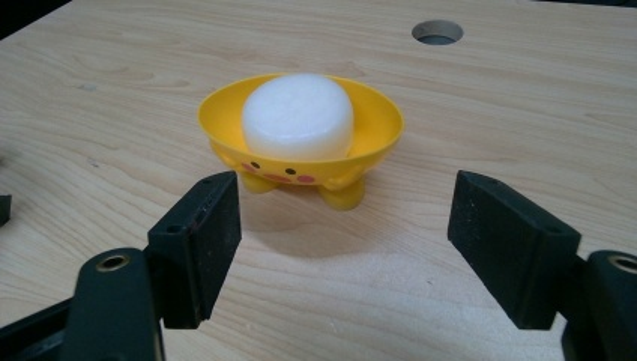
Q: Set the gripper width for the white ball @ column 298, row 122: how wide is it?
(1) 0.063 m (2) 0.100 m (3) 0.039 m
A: 1
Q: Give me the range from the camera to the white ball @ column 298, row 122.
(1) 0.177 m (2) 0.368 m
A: 1
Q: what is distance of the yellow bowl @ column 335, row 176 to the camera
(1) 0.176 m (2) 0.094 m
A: 1
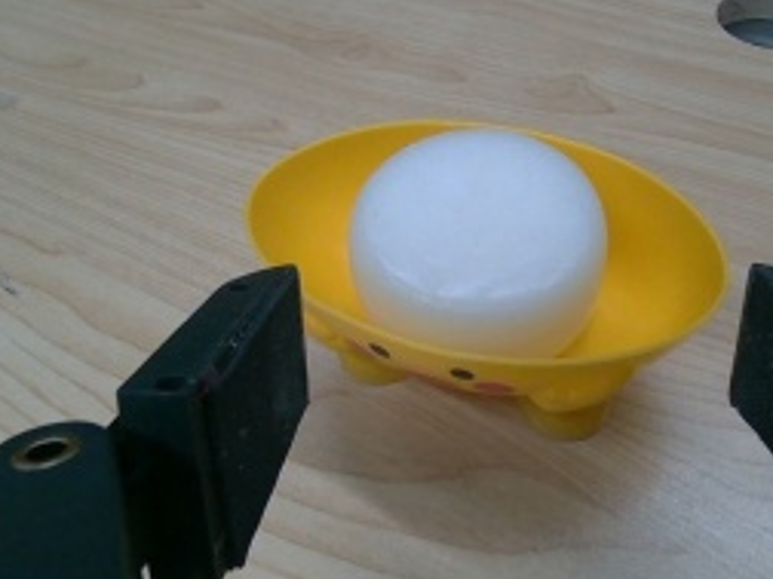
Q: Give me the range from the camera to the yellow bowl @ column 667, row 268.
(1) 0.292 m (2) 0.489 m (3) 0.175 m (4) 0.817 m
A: 3
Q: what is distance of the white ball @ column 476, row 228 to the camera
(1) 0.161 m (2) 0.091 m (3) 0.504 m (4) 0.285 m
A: 1
